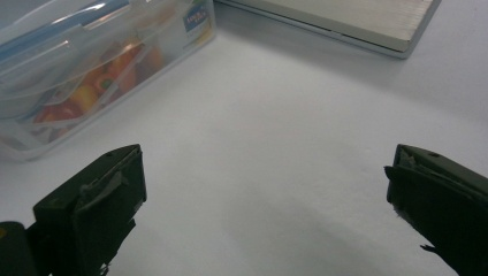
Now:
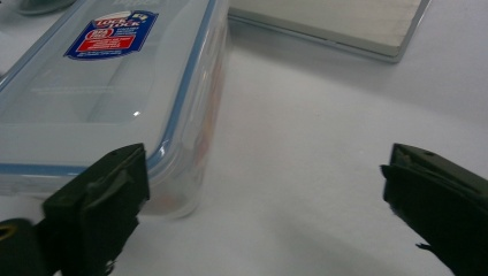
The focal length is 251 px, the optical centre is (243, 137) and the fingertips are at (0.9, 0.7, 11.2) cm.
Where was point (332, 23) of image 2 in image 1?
[336, 13]
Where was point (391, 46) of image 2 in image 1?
[401, 40]
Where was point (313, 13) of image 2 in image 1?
[316, 2]
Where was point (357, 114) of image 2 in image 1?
[361, 110]
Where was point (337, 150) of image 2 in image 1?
[341, 147]
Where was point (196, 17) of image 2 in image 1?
out of view
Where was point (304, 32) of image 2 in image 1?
[305, 22]
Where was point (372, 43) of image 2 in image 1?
[380, 36]
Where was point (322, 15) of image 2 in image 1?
[326, 5]
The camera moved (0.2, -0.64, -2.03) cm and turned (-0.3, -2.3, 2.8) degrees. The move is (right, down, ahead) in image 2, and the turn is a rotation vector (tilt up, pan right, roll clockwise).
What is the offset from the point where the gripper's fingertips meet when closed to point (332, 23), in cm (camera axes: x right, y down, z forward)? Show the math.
In image 1: (336, 13)
Lens distortion: small
With the camera's turn undone = (336, 13) rotated by (0.3, 2.3, -2.8) degrees = (342, 5)
Shift in y = 5 − 23 = -18 px
Pixels from centre = 5 − 137 = -132 px
Depth = (focal length × move down − pixels from centre × move ahead) ÷ shift = (251 × (-0.64) − (-132) × (-2.03)) ÷ (-18) = (-160.64 − 267.96) ÷ (-18) = -428.6 ÷ (-18) = 23.8 cm
Right of the camera = (x − centre x) × depth ÷ focal length = (332 − 243) × 23.8 ÷ 251 = 8.4 cm
Down from the camera = (y − centre y) × depth ÷ focal length = (23 − 137) × 23.8 ÷ 251 = -10.8 cm
From the fingertips = (right, down, depth) − fingertips = (8.4, -10.8, 23.8) − (0.9, 0.7, 11.2) = (7.5, -11.5, 12.6) cm
Is that point where the fingertips would close? no
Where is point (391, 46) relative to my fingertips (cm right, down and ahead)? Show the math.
In image 1: (401, 40)
Lens distortion: small
With the camera's turn undone = (401, 40) rotated by (0.3, 2.3, -2.8) degrees = (411, 28)
Shift in x = 411 − 391 = 20 px
Pixels from centre = 411 − 243 = 168 px
Depth = (focal length × move right − pixels from centre × move ahead) ÷ shift = (251 × 0.2 − 168 × (-2.03)) ÷ 20 = (50.2 − (-341.04)) ÷ 20 = 391.24 ÷ 20 = 19.6 cm
Right of the camera ≈ 11.7 cm
Down from the camera ≈ -7.2 cm
From the fingertips = (right, down, depth) − fingertips = (11.7, -7.2, 19.6) − (0.9, 0.7, 11.2) = (10.8, -7.9, 8.4) cm
Is that point where the fingertips would close? no
